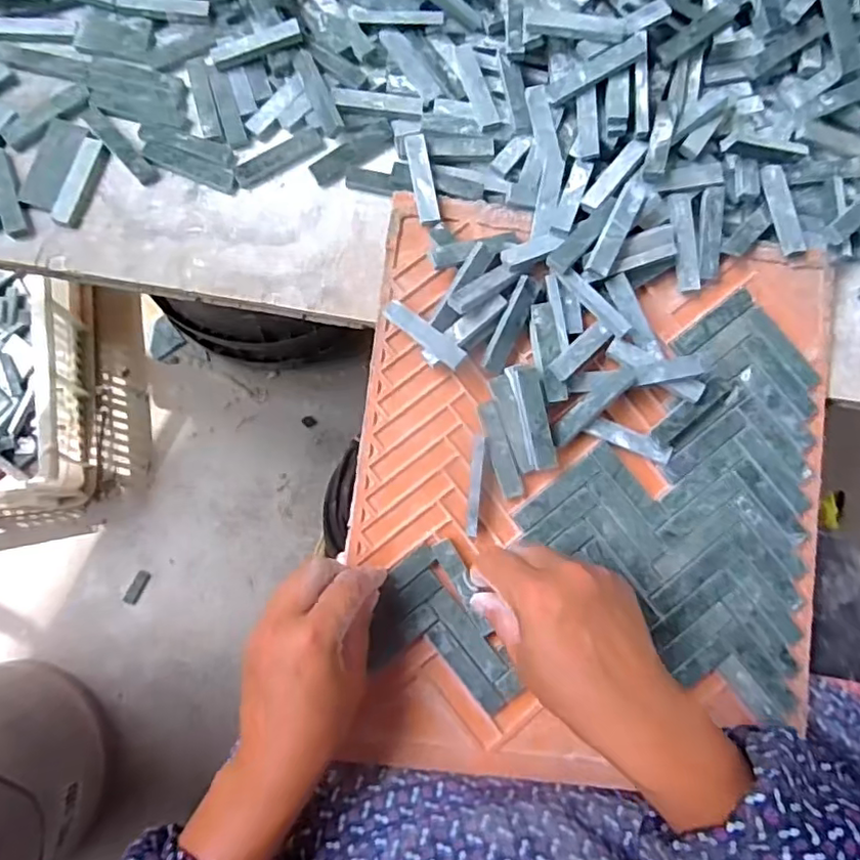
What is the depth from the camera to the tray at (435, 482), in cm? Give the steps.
Edge pixels: (497, 206), (497, 776)
Real size across the line of sight ≈ 36.1 cm
Size in pixels = 776 - 206 = 570 px
Focal length ≈ 610 px
Distance = focal length × real size / size in pixels = 610 × 36.1 / 570 = 38.6 cm
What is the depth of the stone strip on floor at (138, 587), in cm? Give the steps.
Edge pixels: (146, 570), (127, 604)
Real size across the line of sight ≈ 5.0 cm
Size in pixels = √((146 - 127)² + (604 - 570)²) = 39 px
Distance = focal length × real size / size in pixels = 610 × 5.0 / 39 = 78.2 cm
